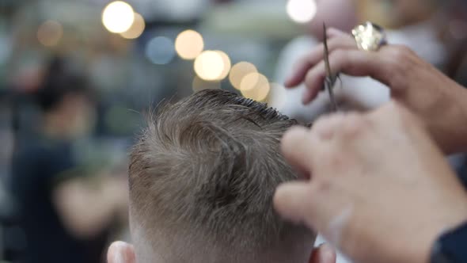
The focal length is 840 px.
Input: Is the breadth of the gold ring smaller than 1 cm?
A. Yes
B. No
Output: B.
Input: Depth estimate for the scissors, please.
A. 27.5 cm
B. 53.9 cm
Output: B.
